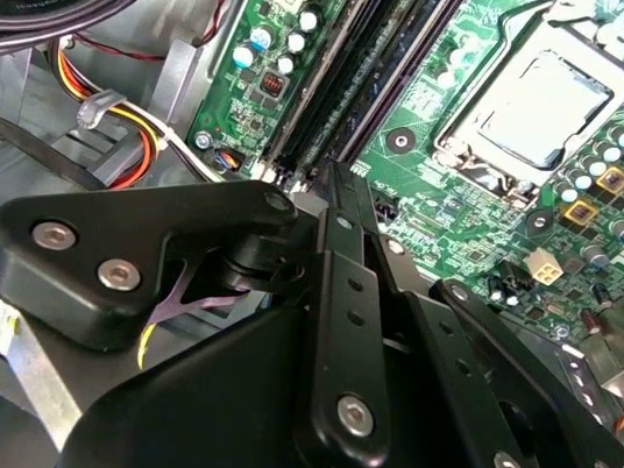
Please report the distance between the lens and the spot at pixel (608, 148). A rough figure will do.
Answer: Approximately 18 centimeters.
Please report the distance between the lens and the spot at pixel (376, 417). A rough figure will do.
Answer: Approximately 7 centimeters.
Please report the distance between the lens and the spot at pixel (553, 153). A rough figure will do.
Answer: Approximately 19 centimeters.
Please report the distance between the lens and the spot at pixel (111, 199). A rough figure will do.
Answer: Approximately 9 centimeters.
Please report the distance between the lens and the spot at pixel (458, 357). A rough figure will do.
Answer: Approximately 9 centimeters.
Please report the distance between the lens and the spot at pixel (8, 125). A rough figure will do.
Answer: Approximately 13 centimeters.
